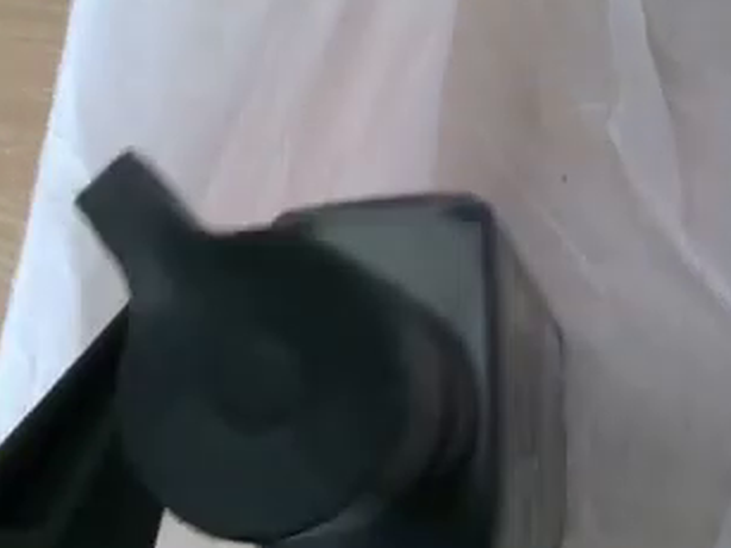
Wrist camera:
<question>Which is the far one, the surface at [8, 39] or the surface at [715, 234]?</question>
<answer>surface at [8, 39]</answer>
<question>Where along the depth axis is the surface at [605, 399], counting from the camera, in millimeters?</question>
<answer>179</answer>
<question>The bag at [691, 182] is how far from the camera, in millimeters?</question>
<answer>180</answer>
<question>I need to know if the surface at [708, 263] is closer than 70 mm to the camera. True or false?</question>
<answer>False</answer>
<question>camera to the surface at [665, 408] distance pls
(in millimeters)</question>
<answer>173</answer>
